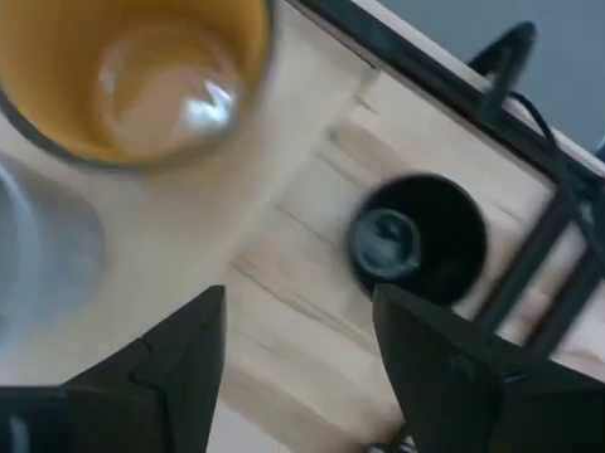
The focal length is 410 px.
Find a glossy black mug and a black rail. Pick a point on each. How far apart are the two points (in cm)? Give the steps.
Glossy black mug: pixel (419, 239), depth ≈ 38.8 cm
Black rail: pixel (535, 247), depth ≈ 38.3 cm
Gap across the image ≈ 10.9 cm
Depth gap = 38.8 - 38.3 = 0.5 cm
Distance = √(gap across the image² + depth gap²) = √(10.9² + 0.5²) = 10.9 cm
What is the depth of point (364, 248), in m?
0.389
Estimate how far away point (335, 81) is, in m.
0.252
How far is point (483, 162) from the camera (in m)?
0.399
